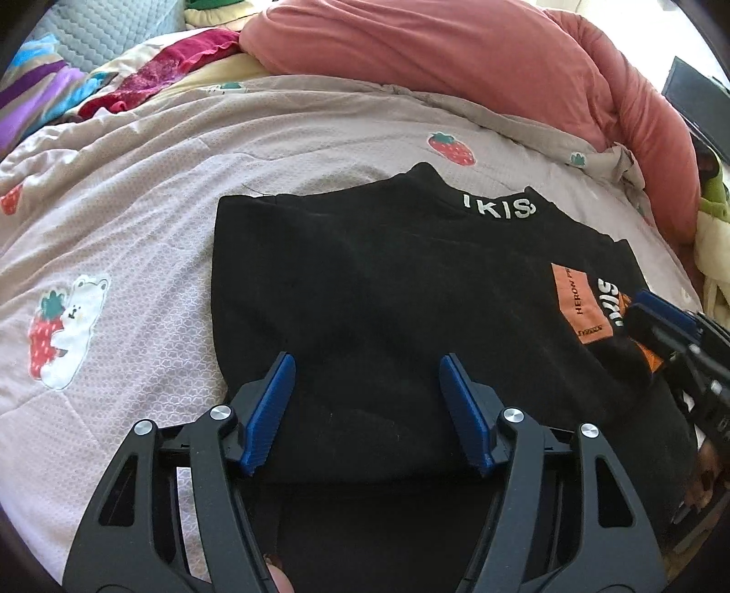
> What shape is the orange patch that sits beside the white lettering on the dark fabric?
The orange patch is roughly rectangular.
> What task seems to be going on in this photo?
A black garment seems to be being folded on a bed.
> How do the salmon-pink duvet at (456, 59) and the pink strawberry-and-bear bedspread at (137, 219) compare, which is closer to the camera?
the pink strawberry-and-bear bedspread
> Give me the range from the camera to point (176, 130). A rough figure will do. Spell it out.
two hundred eleven millimetres
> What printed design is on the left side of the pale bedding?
A white bear with a red strawberry
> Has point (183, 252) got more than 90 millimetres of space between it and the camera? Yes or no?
yes
